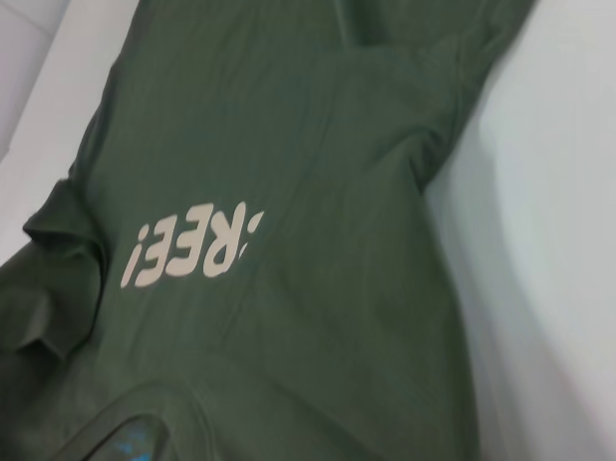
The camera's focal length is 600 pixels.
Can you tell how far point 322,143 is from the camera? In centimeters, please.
Estimated at 36.6 cm.

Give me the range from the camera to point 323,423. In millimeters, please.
About 283 mm.

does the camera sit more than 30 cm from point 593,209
no

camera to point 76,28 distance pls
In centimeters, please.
92.5 cm.

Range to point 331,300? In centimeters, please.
About 30.5 cm.

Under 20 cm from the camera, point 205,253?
no

